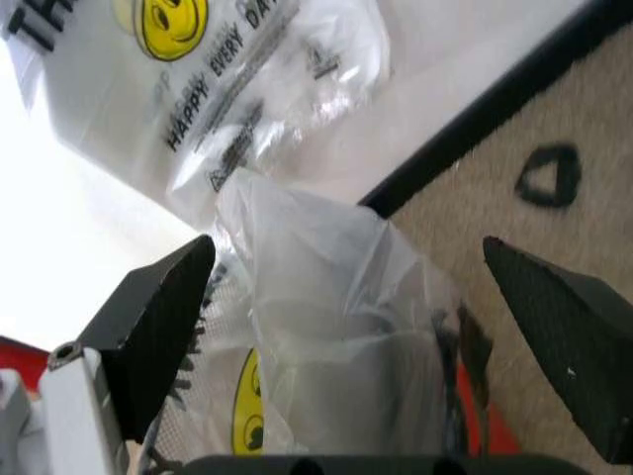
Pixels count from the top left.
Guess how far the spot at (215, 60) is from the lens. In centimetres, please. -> 34 cm
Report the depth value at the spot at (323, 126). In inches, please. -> 16 in
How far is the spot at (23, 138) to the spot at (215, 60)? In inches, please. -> 11 in
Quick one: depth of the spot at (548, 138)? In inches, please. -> 15 in
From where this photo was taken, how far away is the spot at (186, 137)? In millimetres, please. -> 381 mm
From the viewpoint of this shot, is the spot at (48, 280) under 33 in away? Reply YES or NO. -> YES
